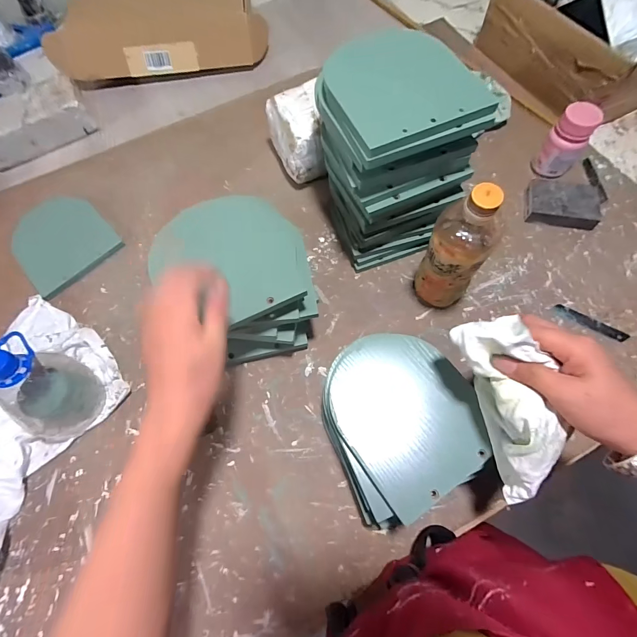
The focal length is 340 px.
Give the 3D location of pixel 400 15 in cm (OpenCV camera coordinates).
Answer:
(18.8, -68.8, 77.8)

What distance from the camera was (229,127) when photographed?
665 mm

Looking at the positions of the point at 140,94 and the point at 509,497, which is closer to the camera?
the point at 509,497

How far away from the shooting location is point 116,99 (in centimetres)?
73.0

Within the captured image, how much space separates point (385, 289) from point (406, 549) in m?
0.337

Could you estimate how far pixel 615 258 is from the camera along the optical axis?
0.529m

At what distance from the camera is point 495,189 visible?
0.330 meters

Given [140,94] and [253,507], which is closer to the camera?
[253,507]

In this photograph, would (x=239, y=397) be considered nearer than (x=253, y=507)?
No

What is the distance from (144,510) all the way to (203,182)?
551 millimetres

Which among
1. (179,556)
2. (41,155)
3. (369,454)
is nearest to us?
(369,454)

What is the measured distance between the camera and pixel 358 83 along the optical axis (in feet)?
1.259

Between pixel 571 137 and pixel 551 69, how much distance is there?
21.7 cm

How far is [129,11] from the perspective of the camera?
0.713 meters

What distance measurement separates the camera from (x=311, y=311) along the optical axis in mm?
423

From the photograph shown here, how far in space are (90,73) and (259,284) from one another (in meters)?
0.708

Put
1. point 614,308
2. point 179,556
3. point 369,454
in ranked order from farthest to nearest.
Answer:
point 614,308 → point 179,556 → point 369,454

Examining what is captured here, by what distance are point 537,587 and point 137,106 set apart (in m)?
0.975

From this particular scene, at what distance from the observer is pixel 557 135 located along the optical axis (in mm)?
544

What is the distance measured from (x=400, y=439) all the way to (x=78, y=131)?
2.705 feet

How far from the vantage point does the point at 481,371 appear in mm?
301

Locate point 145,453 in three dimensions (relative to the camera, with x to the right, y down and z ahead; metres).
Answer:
(-0.128, 0.100, 0.254)

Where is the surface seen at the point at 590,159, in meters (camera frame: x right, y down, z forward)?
(0.484, -0.282, 0.608)
